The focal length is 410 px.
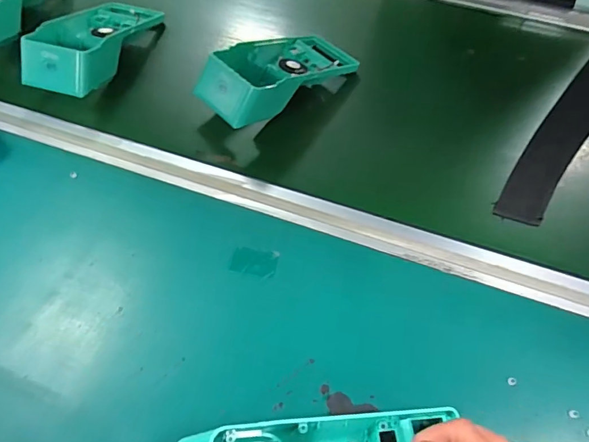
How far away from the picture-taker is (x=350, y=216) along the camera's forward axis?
384mm

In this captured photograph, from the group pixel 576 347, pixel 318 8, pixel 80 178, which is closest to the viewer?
pixel 576 347

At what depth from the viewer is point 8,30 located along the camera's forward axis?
499 mm

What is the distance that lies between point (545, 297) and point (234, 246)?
262 mm

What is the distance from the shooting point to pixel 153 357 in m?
0.31

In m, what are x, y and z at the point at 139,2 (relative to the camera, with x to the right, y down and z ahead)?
(-0.325, -0.457, 0.849)

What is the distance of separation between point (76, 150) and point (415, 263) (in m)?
0.35

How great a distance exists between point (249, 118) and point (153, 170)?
0.363ft

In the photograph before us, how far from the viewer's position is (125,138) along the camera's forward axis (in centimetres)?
43.4

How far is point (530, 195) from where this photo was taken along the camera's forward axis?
8.89 inches

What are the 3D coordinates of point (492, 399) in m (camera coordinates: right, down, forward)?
(0.146, 0.132, 0.298)

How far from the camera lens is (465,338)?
0.33 m

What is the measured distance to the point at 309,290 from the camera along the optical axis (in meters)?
0.35

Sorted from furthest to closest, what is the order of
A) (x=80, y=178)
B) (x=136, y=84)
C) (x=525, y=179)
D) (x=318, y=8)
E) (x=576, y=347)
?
(x=318, y=8)
(x=136, y=84)
(x=80, y=178)
(x=576, y=347)
(x=525, y=179)

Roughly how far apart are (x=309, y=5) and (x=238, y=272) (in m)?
0.83

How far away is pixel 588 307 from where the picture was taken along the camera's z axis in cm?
32.8

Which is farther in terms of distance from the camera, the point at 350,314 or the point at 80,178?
the point at 80,178

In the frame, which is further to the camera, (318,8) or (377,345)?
(318,8)

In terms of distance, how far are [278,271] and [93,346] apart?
0.15 metres

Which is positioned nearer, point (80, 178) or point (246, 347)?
point (246, 347)

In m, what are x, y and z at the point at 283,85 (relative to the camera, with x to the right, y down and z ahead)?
(-0.012, -0.141, 0.421)

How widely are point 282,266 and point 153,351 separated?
12.1 centimetres

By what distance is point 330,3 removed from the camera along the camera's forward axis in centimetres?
96.5
